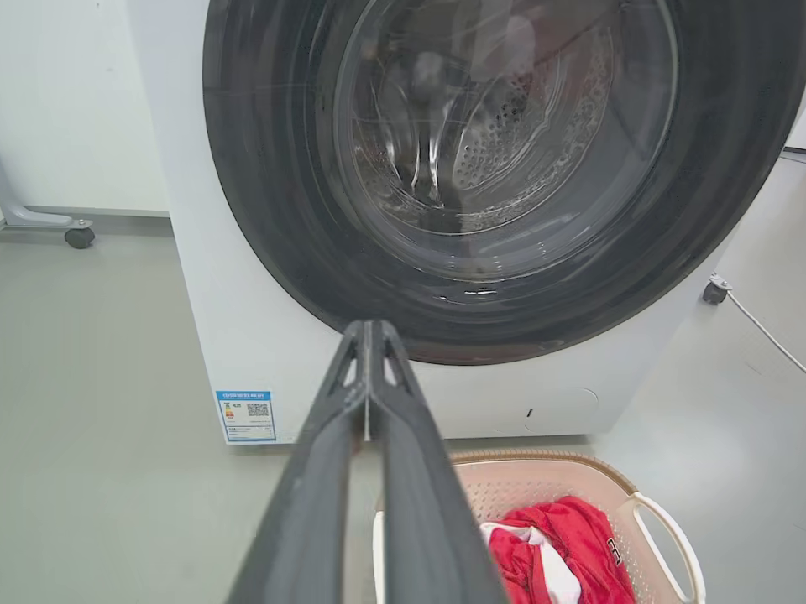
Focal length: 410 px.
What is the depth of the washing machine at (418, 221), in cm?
40.5
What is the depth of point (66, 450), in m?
0.61
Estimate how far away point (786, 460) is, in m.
0.72
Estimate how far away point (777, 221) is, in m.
1.73
